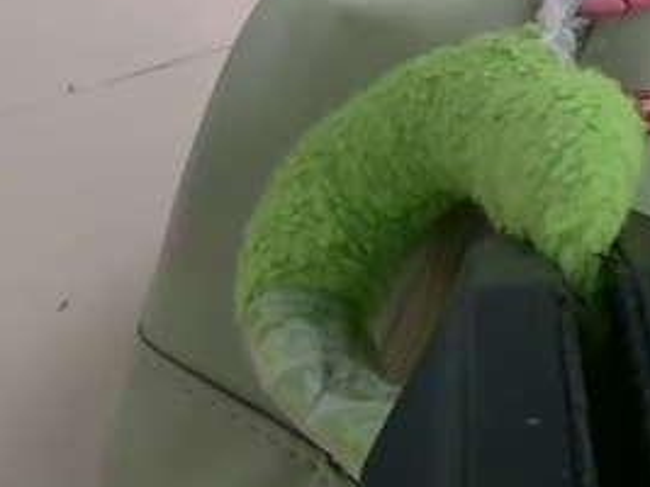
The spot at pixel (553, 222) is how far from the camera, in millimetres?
81 mm.
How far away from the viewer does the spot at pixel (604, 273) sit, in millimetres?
78 mm.
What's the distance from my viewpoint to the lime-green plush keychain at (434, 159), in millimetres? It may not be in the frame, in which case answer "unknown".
96 mm.
